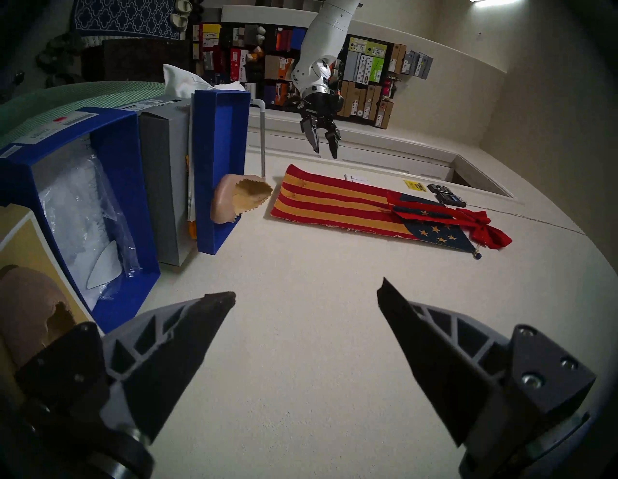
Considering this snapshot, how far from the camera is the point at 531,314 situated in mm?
558

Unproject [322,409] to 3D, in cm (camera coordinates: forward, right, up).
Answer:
(34.8, 2.7, -28.2)

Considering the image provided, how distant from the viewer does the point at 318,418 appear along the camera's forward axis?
1.104 feet

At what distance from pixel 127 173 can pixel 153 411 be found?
357mm

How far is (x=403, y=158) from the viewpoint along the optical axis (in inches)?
79.58

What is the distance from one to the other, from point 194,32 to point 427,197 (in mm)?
2344

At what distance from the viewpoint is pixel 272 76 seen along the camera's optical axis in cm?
200.8

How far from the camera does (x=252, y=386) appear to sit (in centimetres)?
36.2

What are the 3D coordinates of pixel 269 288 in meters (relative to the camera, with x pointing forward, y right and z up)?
(0.530, -0.082, -0.122)

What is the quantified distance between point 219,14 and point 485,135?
2.967 metres

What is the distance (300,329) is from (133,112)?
1.463 ft

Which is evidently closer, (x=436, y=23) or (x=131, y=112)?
(x=131, y=112)

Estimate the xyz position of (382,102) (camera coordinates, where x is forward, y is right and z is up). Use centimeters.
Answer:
(206.9, 71.6, 123.1)

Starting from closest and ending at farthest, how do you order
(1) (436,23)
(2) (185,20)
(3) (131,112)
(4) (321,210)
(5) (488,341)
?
(5) (488,341) → (3) (131,112) → (4) (321,210) → (2) (185,20) → (1) (436,23)

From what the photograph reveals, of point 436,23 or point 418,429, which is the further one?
point 436,23

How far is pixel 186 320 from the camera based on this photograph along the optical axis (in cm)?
8.2

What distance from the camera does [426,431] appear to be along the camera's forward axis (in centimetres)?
32.7

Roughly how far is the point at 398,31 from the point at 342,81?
0.693 meters

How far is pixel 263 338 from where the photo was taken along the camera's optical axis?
43.3 cm

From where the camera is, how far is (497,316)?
54.6 centimetres

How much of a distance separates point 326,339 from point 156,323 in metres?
0.423

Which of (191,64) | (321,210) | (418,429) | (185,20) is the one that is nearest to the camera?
(418,429)

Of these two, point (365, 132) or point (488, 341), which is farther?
point (365, 132)
